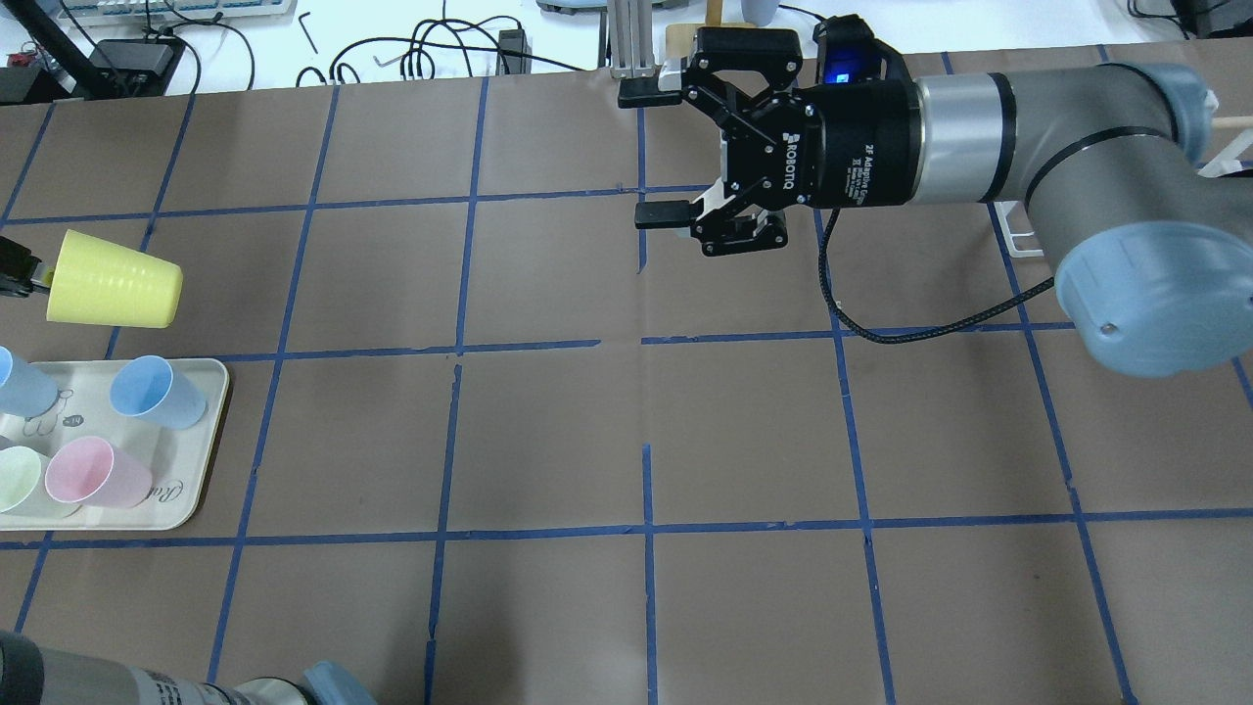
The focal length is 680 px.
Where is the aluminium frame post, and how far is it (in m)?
(630, 22), 0.973 m
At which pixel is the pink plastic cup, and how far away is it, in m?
(94, 471), 0.810 m
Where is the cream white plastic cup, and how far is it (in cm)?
(23, 492), 77.2 cm
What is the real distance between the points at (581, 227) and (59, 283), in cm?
58.3
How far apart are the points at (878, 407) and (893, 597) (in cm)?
21.9
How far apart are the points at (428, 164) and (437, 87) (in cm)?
15.6
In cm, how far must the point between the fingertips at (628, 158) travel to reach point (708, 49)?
9.1
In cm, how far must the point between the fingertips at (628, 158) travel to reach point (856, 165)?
14.0
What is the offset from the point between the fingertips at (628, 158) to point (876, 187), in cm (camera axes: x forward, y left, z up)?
-3.6, -14.6, -2.8
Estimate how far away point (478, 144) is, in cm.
103.6
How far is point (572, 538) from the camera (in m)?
0.79
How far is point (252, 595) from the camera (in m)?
0.78
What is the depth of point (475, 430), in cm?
84.4
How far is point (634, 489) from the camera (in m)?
0.81
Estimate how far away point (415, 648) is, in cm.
74.5
